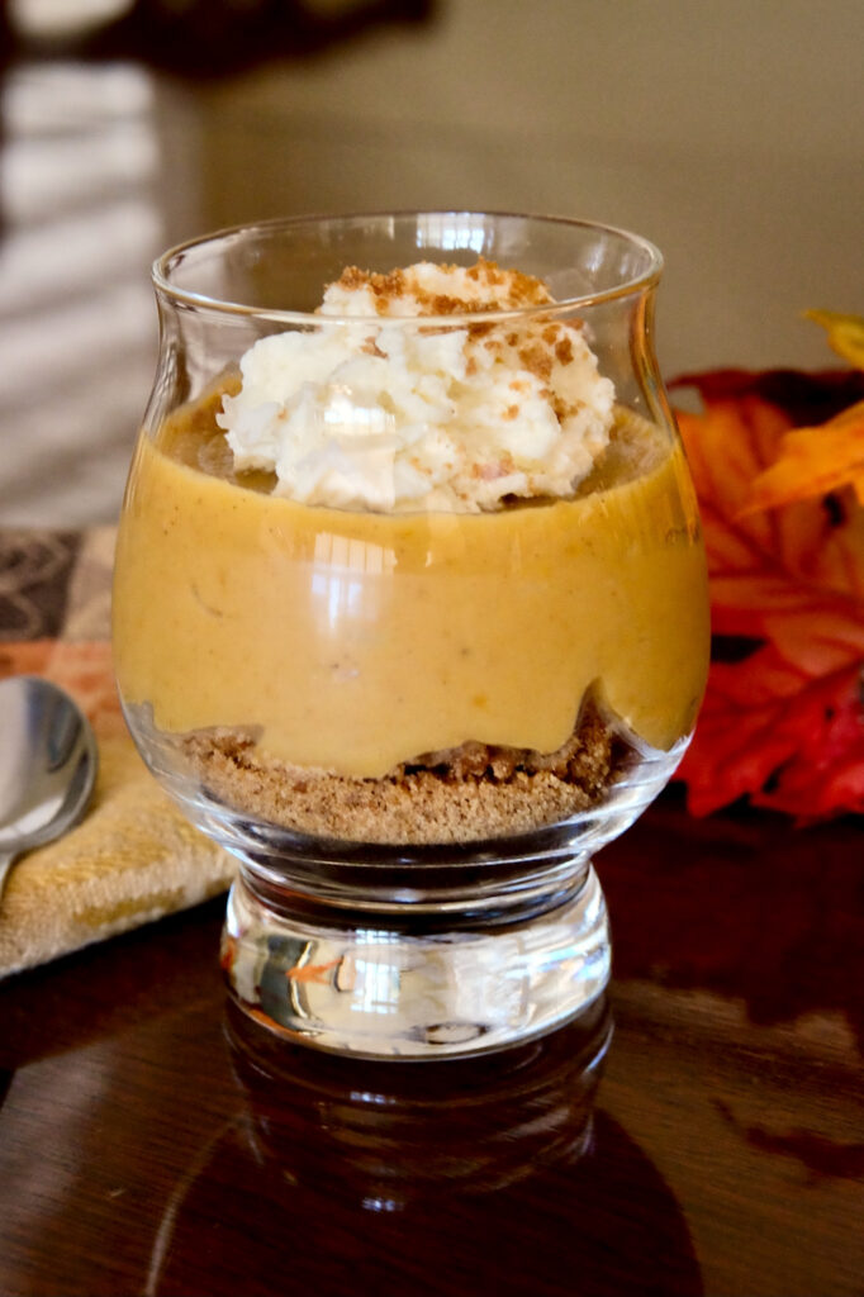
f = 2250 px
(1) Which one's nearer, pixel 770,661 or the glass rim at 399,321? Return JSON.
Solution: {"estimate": "glass rim at 399,321"}
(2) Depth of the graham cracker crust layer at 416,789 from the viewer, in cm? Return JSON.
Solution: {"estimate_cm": 30.2}
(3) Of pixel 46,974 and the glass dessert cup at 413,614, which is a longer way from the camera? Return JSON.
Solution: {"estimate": "pixel 46,974"}
